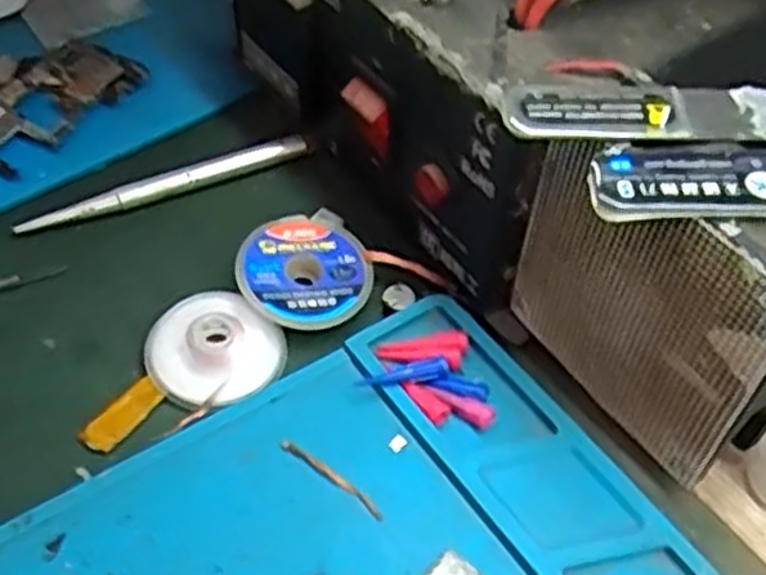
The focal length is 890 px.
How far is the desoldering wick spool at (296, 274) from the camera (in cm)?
30.3
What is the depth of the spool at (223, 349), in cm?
28.9
